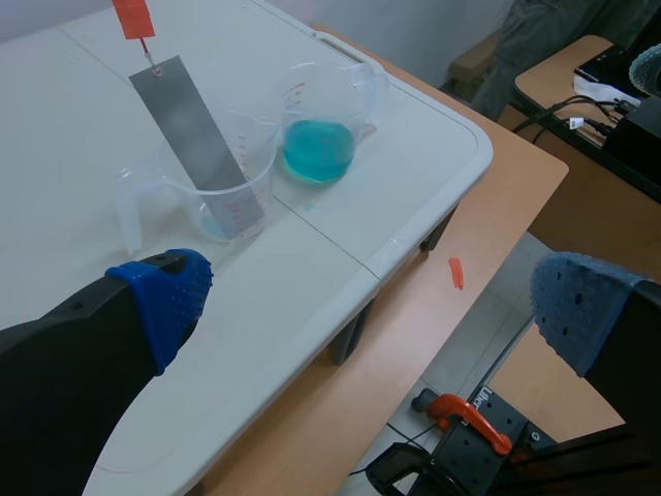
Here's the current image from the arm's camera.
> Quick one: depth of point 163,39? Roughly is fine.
About 55 cm from the camera.
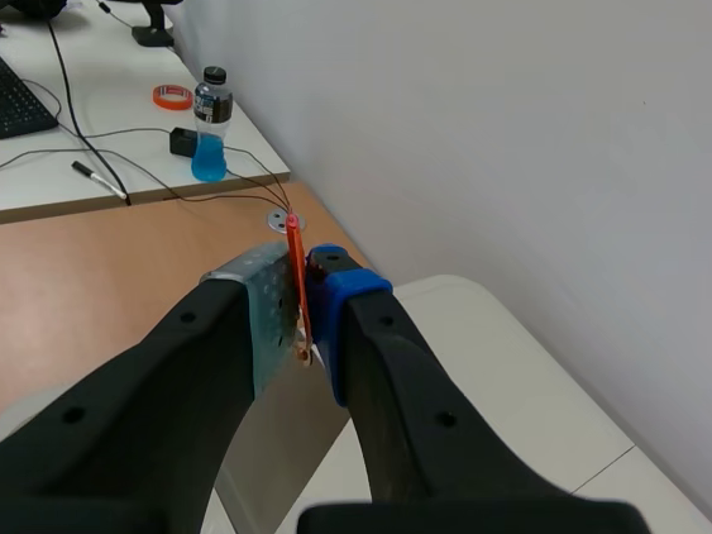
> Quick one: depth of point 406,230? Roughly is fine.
About 85 cm from the camera.
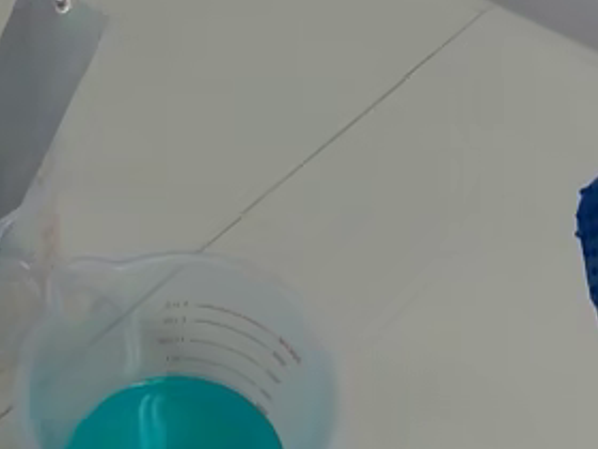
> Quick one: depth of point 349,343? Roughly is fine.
About 37 cm from the camera.
